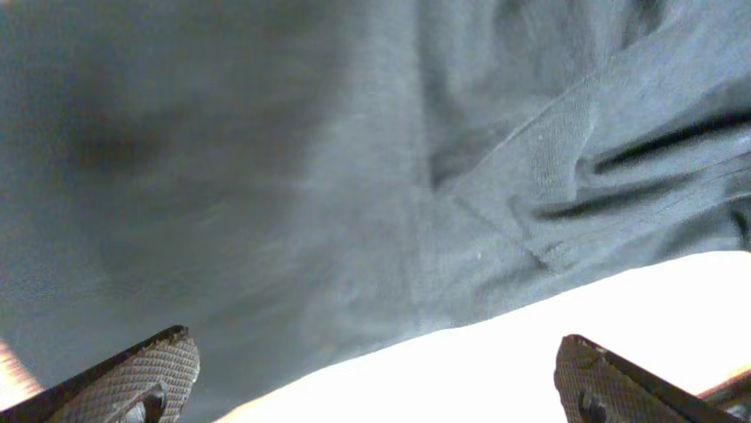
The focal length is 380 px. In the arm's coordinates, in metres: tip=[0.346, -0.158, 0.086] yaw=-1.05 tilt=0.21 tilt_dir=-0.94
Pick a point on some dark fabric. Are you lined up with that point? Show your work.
Dark fabric: pixel (313, 178)
Going straight down, the gripper lands at: (334, 200)
Error right in the image ~ -0.008 m
Error up in the image ~ 0.012 m
Image right, in the arm's axes = (cos(yaw), sin(yaw)) = (cos(-1.05), sin(-1.05)) = (0.498, -0.867)
Image up, in the arm's axes = (-sin(yaw), cos(yaw)) = (0.867, 0.498)
Move = error right * image right + error up * image up = -0.008 * (0.498, -0.867) + 0.012 * (0.867, 0.498) = (0.006, 0.013) m
New position = tip + move = (0.346, -0.158) + (0.006, 0.013) = (0.352, -0.145) m
Distance to move = sqrt(0.006**2 + 0.013**2) = 0.014 m
Lined up (within 0.02 m)? 0.014 < 0.02, so yes
